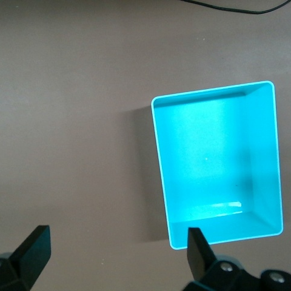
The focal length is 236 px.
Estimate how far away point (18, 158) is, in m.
0.575
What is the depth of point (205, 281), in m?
0.094
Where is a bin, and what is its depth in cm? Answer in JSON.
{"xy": [217, 157], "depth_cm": 58.0}
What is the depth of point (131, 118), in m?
0.567
